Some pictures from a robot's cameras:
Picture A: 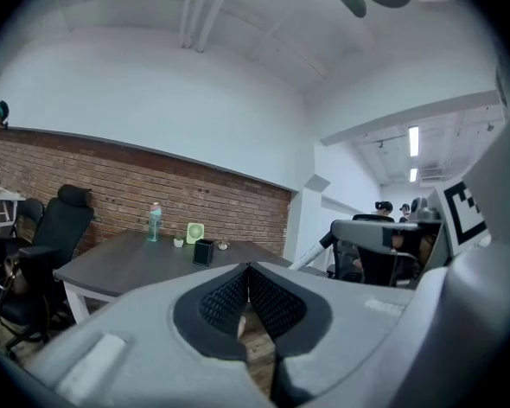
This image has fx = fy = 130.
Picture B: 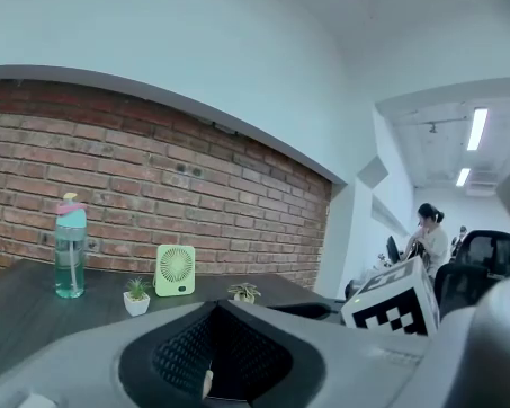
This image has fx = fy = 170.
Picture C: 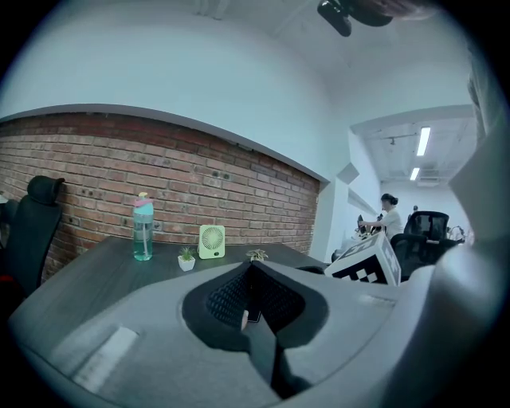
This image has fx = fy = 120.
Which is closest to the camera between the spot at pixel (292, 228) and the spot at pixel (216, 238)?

the spot at pixel (216, 238)

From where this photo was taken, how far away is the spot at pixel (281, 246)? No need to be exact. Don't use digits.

ninety-three centimetres

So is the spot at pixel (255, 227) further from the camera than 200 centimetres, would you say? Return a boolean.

false

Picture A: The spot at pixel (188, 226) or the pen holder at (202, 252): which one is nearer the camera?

the pen holder at (202, 252)

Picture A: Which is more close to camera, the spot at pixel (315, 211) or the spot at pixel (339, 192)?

the spot at pixel (315, 211)

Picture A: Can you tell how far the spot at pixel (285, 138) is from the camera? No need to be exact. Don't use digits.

one hundred fifty-one centimetres

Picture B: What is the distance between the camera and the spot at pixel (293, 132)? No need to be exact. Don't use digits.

eighty-six centimetres

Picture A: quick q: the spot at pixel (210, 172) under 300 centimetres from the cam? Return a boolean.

true

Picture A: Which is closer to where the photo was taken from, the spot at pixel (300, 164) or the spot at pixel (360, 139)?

the spot at pixel (300, 164)

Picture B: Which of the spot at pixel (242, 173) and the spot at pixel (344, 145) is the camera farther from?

the spot at pixel (344, 145)

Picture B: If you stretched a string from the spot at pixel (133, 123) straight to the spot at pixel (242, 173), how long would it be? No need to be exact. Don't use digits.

fifty-three centimetres

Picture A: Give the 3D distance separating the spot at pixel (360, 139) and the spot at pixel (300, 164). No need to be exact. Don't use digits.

two hundred forty-seven centimetres

